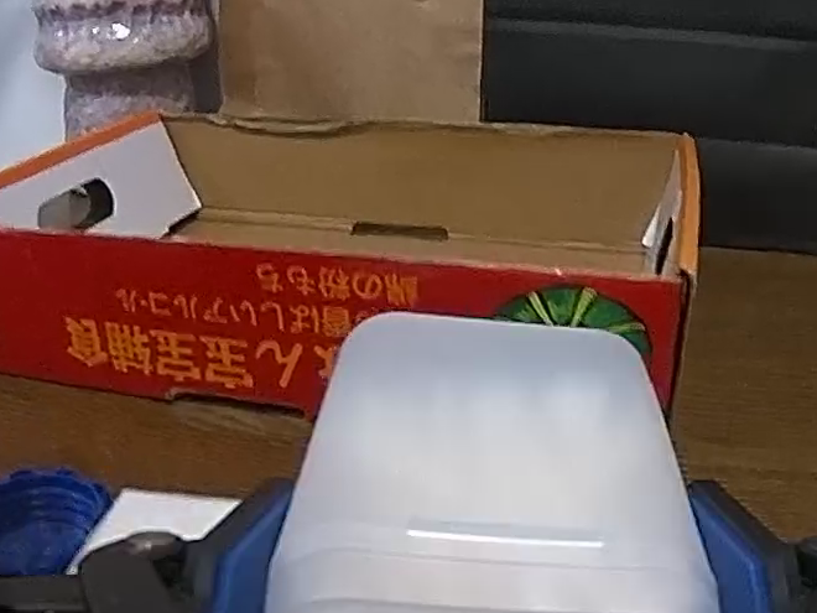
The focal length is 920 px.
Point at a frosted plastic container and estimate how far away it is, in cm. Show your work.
Pixel: (490, 533)
Opposite edges: (278, 536), (703, 543)
Span in pixels = √((703 − 278)² + (543 − 536)²) = 425 px
Real span ≈ 5.4 cm
Depth = focal length × real span ÷ span in pixels = 920 × 5.4 ÷ 425 = 11.7 cm
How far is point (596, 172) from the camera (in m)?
0.506
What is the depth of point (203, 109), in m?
0.681
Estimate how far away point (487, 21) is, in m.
0.527
